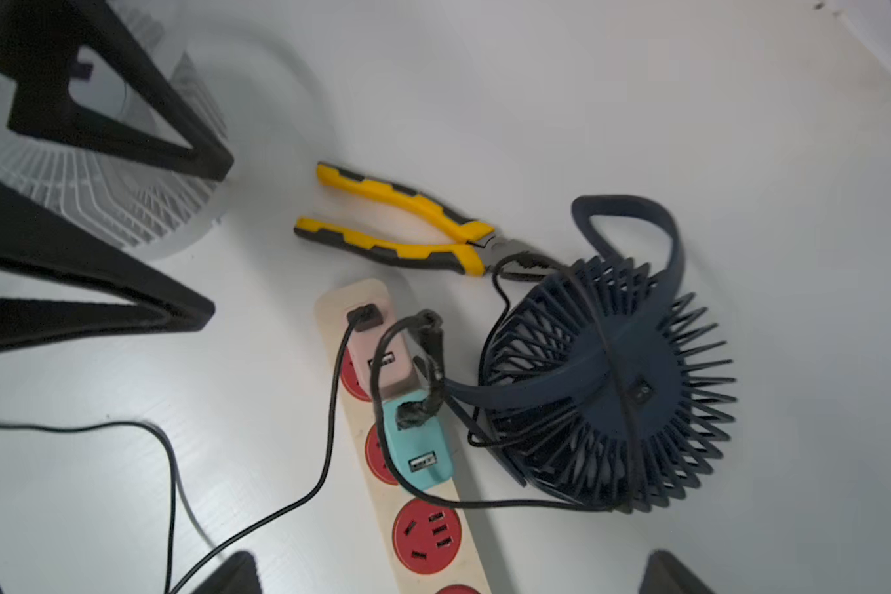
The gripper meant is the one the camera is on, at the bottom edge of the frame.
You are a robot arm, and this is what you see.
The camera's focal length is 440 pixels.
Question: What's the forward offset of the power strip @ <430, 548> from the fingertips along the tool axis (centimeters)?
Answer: 9.8 cm.

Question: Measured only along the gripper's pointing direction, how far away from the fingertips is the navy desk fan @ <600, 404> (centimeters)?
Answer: 12.2 cm.

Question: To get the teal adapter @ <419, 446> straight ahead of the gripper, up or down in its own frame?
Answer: Down.

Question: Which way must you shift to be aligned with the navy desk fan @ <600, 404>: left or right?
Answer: Right.

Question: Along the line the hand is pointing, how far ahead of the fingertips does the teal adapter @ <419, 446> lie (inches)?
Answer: 3.6 in.

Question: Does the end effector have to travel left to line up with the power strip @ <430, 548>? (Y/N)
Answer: Y.

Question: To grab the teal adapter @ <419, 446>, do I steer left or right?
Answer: Left.

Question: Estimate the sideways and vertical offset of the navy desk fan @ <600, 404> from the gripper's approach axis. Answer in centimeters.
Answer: 7.5 cm to the right; 4.8 cm down.

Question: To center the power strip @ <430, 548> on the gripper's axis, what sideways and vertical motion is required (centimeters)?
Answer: 1.2 cm to the left; 11.9 cm down.

